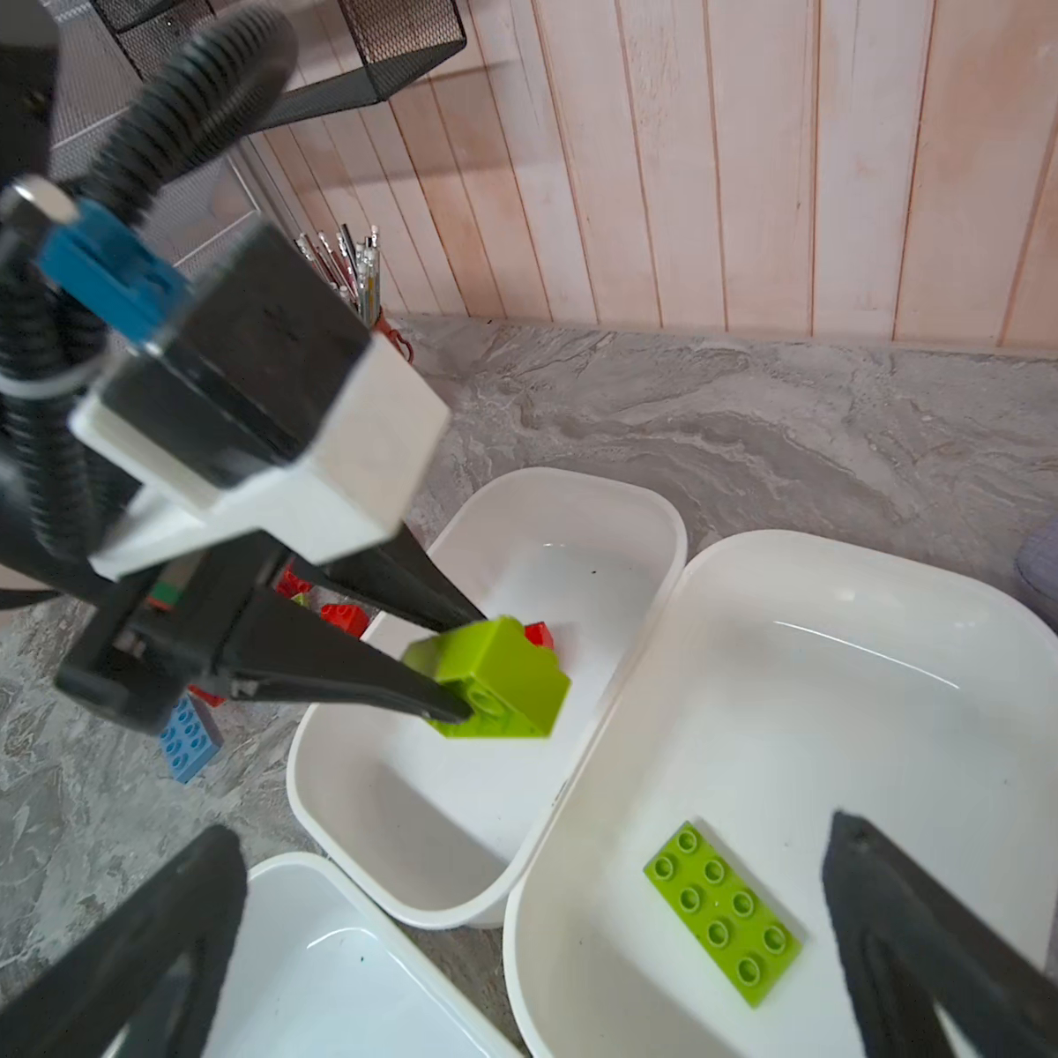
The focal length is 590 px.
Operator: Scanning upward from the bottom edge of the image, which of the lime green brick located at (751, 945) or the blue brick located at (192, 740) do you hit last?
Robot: the blue brick
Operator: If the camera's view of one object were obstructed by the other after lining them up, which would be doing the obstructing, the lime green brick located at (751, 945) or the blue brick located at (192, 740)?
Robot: the lime green brick
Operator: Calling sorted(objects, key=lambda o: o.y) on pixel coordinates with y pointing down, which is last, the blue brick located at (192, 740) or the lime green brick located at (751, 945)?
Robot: the lime green brick
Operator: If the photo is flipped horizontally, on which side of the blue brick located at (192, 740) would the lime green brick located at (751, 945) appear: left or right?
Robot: left
